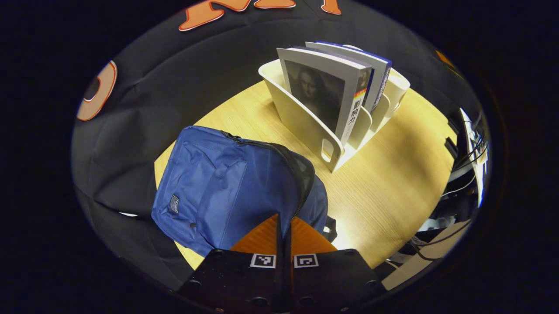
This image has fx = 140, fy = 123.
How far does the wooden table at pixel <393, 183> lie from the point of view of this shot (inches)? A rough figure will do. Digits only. 10
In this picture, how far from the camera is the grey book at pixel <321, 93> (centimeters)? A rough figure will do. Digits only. 19
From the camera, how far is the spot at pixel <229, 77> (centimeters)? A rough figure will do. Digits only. 40
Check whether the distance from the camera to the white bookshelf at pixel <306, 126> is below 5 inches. No
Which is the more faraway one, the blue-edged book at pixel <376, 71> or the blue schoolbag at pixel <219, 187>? blue schoolbag
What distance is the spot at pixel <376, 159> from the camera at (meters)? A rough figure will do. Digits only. 0.29
